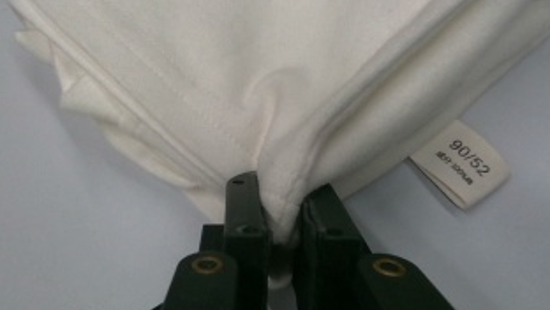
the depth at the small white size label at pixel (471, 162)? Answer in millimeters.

118

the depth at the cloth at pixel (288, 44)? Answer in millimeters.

102

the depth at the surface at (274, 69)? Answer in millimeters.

100

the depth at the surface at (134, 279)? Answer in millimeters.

101

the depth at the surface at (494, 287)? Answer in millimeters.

102

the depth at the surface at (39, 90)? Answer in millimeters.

131

